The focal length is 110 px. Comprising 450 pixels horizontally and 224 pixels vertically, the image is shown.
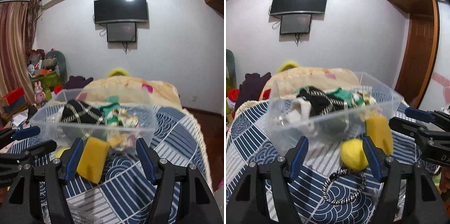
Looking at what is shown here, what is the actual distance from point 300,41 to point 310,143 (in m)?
1.461

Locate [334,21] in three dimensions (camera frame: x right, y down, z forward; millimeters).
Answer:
(-47, -1271, 1073)

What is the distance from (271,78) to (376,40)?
5.701 feet

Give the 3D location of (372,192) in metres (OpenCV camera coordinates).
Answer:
(0.051, 0.117, 0.116)

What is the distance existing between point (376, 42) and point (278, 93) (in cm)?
187.3

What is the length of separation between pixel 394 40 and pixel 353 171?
90.66 inches

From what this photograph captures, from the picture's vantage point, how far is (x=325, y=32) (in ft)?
3.785

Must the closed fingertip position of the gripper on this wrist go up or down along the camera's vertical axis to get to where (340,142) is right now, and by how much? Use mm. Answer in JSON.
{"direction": "down", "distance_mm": 22}

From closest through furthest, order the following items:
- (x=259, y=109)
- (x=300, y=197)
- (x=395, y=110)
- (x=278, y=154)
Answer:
(x=300, y=197)
(x=278, y=154)
(x=395, y=110)
(x=259, y=109)

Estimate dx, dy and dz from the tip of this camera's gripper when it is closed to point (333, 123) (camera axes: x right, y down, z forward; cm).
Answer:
(-0.4, -1.8, 1.7)

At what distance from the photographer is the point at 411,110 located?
157mm

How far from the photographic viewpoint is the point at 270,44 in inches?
38.59

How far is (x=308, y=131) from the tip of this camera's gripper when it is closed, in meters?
0.037

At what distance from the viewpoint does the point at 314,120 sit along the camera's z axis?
12.7 centimetres

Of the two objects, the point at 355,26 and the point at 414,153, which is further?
the point at 355,26

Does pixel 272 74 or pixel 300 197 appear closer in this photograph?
pixel 300 197

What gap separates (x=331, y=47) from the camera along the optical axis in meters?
1.322

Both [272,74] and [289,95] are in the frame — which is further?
[272,74]

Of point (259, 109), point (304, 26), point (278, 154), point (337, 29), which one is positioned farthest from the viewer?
point (337, 29)

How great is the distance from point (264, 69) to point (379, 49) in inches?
74.13

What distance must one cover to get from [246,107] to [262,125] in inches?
4.62

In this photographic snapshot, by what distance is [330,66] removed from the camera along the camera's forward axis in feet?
4.936

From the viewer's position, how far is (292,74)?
0.655 m

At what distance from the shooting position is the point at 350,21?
1125 millimetres

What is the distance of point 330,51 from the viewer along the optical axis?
135.8 cm

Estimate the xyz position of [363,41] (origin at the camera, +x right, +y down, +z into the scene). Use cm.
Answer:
(41.0, -113.8, 139.0)

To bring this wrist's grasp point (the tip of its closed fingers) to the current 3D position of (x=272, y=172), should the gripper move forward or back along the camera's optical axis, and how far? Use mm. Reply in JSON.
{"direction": "back", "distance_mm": 76}
